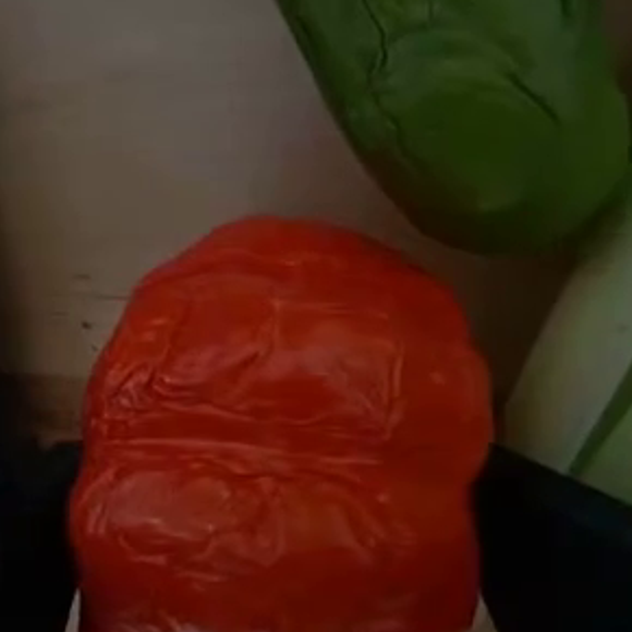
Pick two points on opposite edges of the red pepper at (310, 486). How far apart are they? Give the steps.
Actual size ≈ 4.7 cm
Endpoints: (85, 465), (469, 501)
Apparent size = √((469 − 85)² + (501 − 465)²) = 386 px
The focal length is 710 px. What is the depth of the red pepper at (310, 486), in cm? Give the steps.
Depth = focal length × actual size / apparent size = 710 × 4.7 / 386 = 8.6 cm
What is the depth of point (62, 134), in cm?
13.8
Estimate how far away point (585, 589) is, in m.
0.07
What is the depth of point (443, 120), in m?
0.08
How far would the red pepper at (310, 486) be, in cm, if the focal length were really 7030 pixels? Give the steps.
Depth = focal length × actual size / apparent size = 7030 × 4.7 / 386 = 85.6 cm
